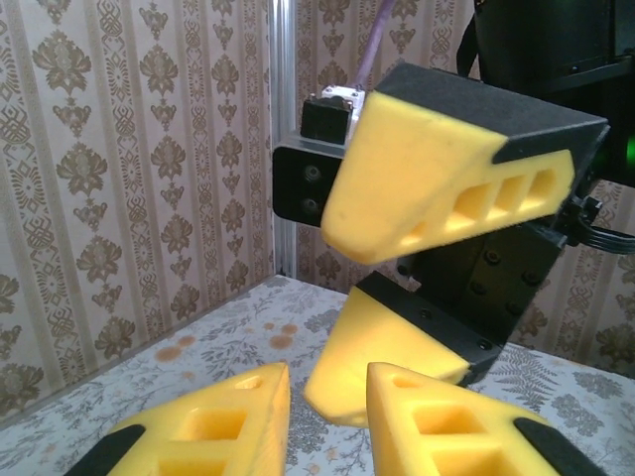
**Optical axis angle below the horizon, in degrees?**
about 19 degrees

